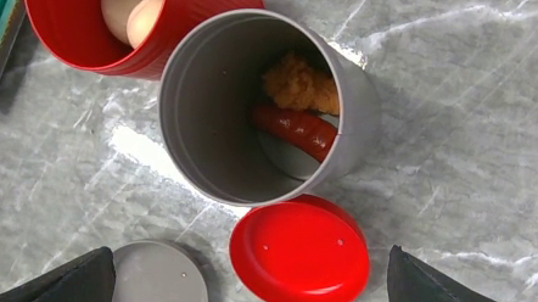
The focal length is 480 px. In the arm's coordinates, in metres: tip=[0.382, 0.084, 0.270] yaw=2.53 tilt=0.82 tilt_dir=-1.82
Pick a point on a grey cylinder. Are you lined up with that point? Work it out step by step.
Grey cylinder: pixel (211, 82)
Spot straight below the gripper: (373, 186)
Offset right in the picture ≈ -0.095 m
Offset up in the picture ≈ 0.076 m
Picture right, in the arm's axes = (cos(yaw), sin(yaw)) = (cos(2.53), sin(2.53)) = (-0.819, 0.574)
Picture up, in the arm's axes = (-sin(yaw), cos(yaw)) = (-0.574, -0.819)
Move = offset right × picture right + offset up × picture up = -0.095 × (-0.819, 0.574) + 0.076 × (-0.574, -0.819) = (0.034, -0.117) m
Goal = tip + move = (0.382, 0.084) + (0.034, -0.117) = (0.416, -0.033) m
Distance to move = √(0.034² + (-0.117)²) = 0.122 m
Lined up (within 0.02 m)? 0.122 ≥ 0.02, so no
